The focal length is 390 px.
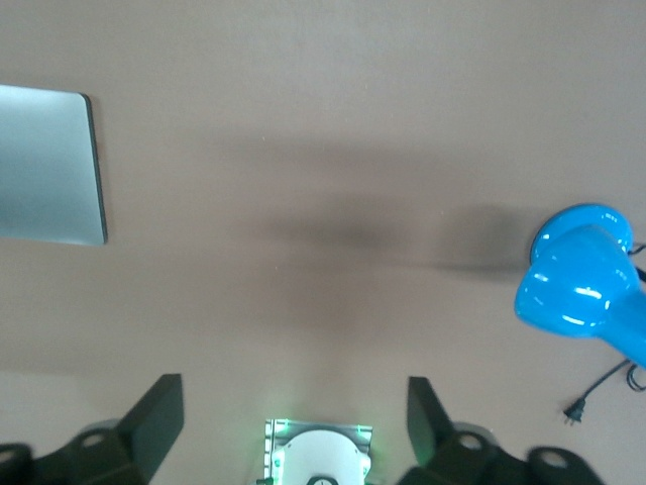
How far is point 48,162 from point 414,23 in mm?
512

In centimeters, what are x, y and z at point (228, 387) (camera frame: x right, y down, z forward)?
(-17.1, 25.3, 68.7)

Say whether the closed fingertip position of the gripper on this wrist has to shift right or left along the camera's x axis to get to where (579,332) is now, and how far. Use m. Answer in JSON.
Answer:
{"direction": "right", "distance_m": 0.237}

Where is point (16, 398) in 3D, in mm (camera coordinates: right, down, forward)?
(-561, 280, 703)

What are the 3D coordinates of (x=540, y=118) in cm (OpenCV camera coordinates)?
(28.1, -16.4, 50.7)

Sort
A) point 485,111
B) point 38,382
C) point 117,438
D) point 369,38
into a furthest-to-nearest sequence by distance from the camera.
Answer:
point 38,382 → point 485,111 → point 369,38 → point 117,438

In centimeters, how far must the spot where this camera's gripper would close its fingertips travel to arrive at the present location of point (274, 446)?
66.9

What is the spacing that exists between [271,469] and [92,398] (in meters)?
0.361

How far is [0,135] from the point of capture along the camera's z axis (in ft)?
1.692

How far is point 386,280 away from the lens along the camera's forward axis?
1.971ft

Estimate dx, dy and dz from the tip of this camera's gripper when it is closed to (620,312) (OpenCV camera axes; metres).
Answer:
(0.253, -0.003, 0.155)

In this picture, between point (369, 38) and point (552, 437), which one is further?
point (552, 437)

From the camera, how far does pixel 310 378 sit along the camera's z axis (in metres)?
0.677

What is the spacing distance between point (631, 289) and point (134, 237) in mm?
599

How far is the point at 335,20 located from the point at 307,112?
0.112m

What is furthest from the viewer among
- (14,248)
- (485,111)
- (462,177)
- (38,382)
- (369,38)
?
(38,382)

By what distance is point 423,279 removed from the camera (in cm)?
60.0

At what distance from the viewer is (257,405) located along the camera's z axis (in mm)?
703

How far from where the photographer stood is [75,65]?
1.601 feet

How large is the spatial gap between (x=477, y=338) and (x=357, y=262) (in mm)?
246

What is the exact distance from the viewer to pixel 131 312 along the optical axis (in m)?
0.629

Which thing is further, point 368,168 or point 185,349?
point 185,349

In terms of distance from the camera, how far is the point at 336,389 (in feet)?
2.250

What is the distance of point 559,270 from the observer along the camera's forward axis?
345 mm

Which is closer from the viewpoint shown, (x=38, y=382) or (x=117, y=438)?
(x=117, y=438)

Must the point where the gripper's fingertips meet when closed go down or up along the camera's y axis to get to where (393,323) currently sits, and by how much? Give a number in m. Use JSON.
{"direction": "down", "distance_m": 0.069}

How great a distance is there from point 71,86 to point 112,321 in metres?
0.359
